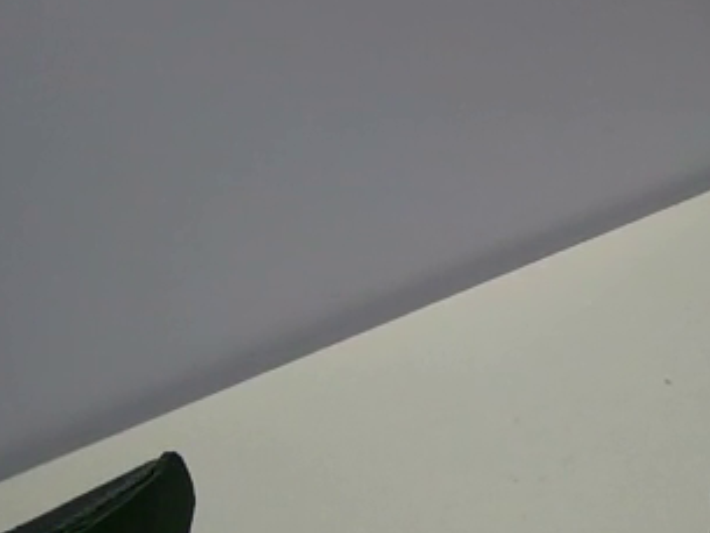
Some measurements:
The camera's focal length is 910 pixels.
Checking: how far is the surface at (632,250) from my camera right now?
Estimated at 61.0 cm.
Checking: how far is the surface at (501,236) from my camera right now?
Estimated at 64.6 cm.
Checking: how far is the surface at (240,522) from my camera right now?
Estimated at 55.9 cm.
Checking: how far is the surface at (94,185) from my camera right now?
Estimated at 57.5 cm.
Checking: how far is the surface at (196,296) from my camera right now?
Estimated at 63.5 cm.
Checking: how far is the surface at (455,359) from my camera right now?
Estimated at 59.6 cm.
